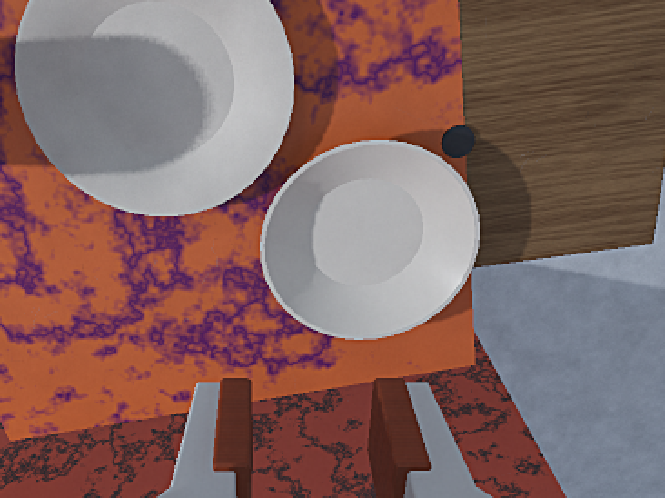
Query: Looking at this photo, is the plate located at column 153, row 73 farther from the camera than pixel column 377, row 318? (Y/N)
Result: N
Query: distance camera the coin located at column 458, row 140
Use a full sentence.
Result: From where the picture was taken, the coin located at column 458, row 140 is about 0.432 m away.
Query: Compute the norm of the vector from the plate located at column 153, row 73 to the coin located at column 458, row 140. Use a full sentence.
Result: The estimated distance from the coin located at column 458, row 140 to the plate located at column 153, row 73 is 0.192 m.
Query: Tell me how much more distant pixel column 516, row 373 is than pixel column 387, row 235. Use a full sentence.
Result: In this image, pixel column 516, row 373 is behind pixel column 387, row 235 by roughly 1.012 m.
Query: Now find how far pixel column 387, row 235 is from pixel column 99, row 378. Use a full sentence.
Result: From pixel column 99, row 378 to pixel column 387, row 235 it is 0.238 m.
